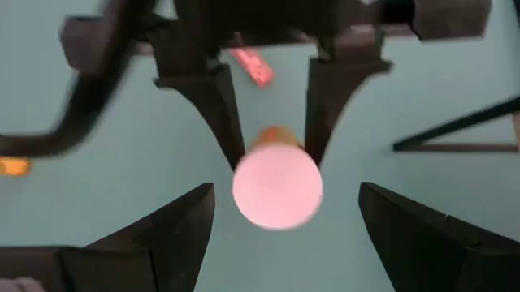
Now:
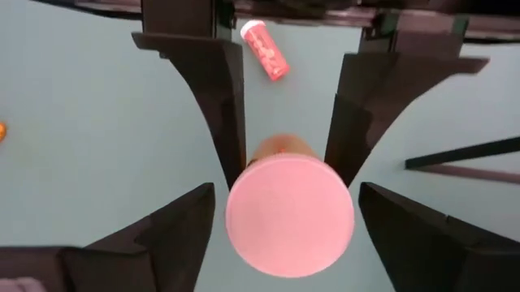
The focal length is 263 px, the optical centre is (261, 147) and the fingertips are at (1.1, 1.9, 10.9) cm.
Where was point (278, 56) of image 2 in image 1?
[263, 66]
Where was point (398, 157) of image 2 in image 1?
[384, 142]
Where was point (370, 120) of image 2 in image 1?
[326, 109]
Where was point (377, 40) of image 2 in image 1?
[324, 53]
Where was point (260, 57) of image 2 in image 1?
[248, 69]
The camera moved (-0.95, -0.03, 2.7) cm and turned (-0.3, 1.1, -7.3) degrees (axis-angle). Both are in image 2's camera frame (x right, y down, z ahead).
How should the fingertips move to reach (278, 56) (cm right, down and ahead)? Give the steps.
Same point in image 1: (263, 66)
Lens distortion: small
With the camera's turn undone = (263, 66) rotated by (0.3, -1.1, 7.3) degrees = (268, 65)
Shift in x = 268 - 278 = -10 px
Pixels from centre = 268 - 261 = 7 px
Depth = (focal length * move right - pixels from centre * move ahead) / shift = (263 * (-0.95) - 7 * 2.7) / (-10) = (-249.85 - 18.9) / (-10) = -268.75 / (-10) = 26.9 cm
Right of the camera = (x - centre x) * depth / focal length = (278 - 261) * 26.9 / 263 = 1.7 cm
Down from the camera = (y - centre y) * depth / focal length = (56 - 147) * 26.9 / 263 = -9.3 cm
Offset = (right, down, depth) - fingertips = (1.7, -9.3, 26.9) - (1.1, 1.9, 10.9) = (0.6, -11.2, 16.0) cm
Between the fingers? no
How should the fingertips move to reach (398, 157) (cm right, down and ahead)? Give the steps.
Same point in image 1: (384, 142)
Lens distortion: small
With the camera's turn undone = (384, 142) rotated by (0.3, -1.1, 7.3) degrees = (378, 156)
Shift in x = 378 - 398 = -20 px
Pixels from centre = 378 - 261 = 117 px
Depth = (focal length * move right - pixels from centre * move ahead) / shift = (263 * (-0.95) - 117 * 2.7) / (-20) = (-249.85 - 315.9) / (-20) = -565.75 / (-20) = 28.3 cm
Right of the camera ~ 14.9 cm
Down from the camera ~ 1.2 cm
Offset = (right, down, depth) - fingertips = (14.9, 1.2, 28.3) - (1.1, 1.9, 10.9) = (13.8, -0.7, 17.4) cm
Between the fingers? no
